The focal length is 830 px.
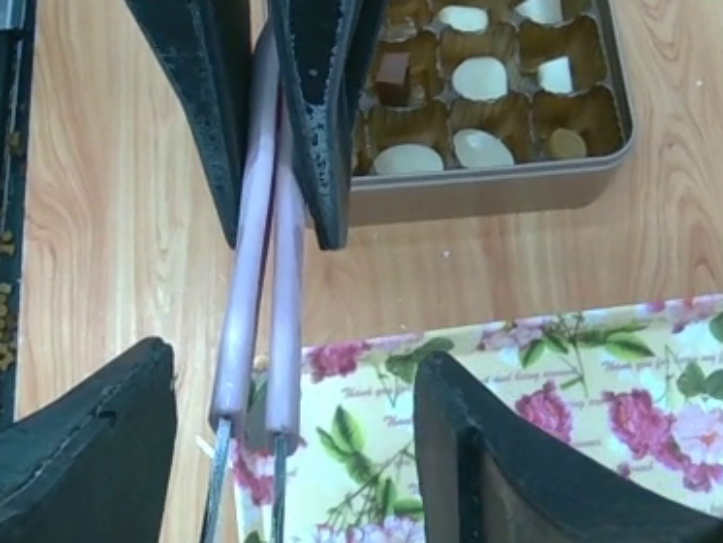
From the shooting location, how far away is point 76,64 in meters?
0.497

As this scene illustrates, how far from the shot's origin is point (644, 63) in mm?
496

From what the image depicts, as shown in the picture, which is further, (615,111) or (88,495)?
(615,111)

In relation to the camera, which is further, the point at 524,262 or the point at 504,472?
the point at 524,262

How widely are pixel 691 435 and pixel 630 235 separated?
11.0cm

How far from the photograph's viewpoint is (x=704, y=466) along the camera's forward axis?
422 mm

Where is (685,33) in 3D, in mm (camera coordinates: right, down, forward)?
(193, -142, 502)

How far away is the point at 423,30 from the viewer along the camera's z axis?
45.2cm

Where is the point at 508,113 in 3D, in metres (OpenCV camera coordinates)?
(0.081, -0.087, 0.462)

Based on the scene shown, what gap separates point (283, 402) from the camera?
0.143 metres

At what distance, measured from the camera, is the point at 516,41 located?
1.520ft

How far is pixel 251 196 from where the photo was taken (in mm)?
158

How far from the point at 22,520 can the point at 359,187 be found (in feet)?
1.153

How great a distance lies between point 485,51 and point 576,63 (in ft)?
0.167

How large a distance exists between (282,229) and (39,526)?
0.088m

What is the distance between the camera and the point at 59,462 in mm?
92

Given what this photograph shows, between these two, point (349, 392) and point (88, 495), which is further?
point (349, 392)

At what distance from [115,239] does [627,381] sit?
0.940 ft

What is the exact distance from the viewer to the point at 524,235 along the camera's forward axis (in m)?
0.464

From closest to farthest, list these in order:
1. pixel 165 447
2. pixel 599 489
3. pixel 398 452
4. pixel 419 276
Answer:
pixel 599 489, pixel 165 447, pixel 398 452, pixel 419 276

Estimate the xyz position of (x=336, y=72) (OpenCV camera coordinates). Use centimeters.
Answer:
(-0.5, -3.6, 15.1)

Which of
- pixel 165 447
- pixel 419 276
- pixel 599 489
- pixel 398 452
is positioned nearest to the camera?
pixel 599 489

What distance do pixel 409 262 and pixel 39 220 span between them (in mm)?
211
